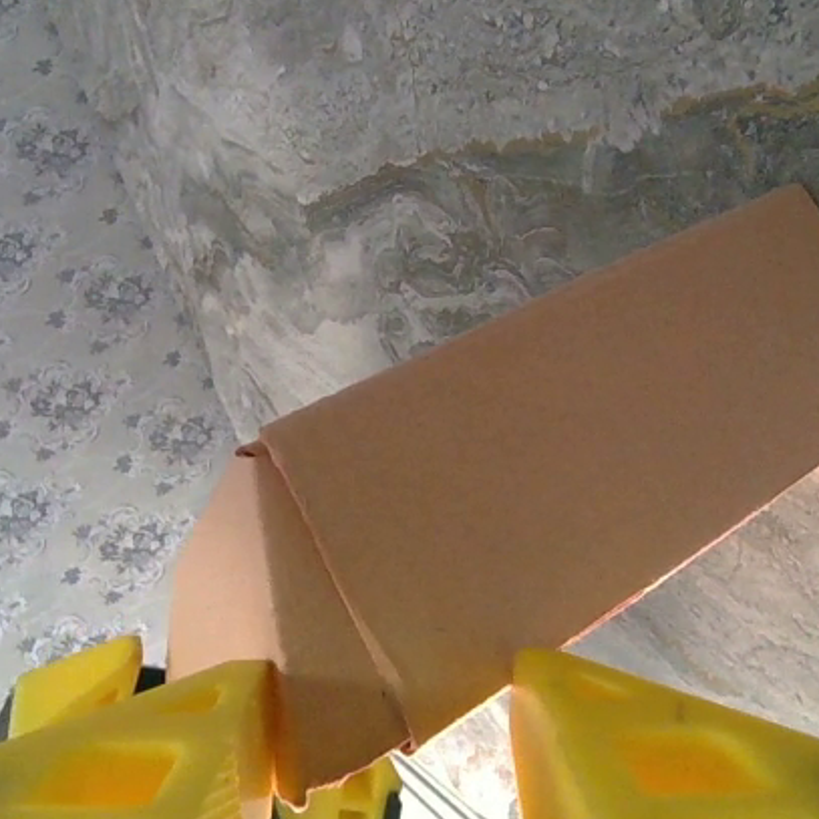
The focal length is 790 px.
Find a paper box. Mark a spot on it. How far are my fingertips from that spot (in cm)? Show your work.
Where the fingertips would meet: at (398, 692), depth ≈ 9.3 cm
Paper box: at (469, 506), depth ≈ 9.3 cm
Ahead = object depth - fingertip depth = 9.3 - 9.3 = 0.0 cm
Right of the fingertips ≈ 0.8 cm
Down from the fingertips ≈ -2.2 cm
Total distance = √(ahead² + right² + down²) = √(0.0² + 0.8² + (-2.2)²) = 2.3 cm
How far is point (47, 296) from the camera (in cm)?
56.5
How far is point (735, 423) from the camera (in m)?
0.107
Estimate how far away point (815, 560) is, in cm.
16.0
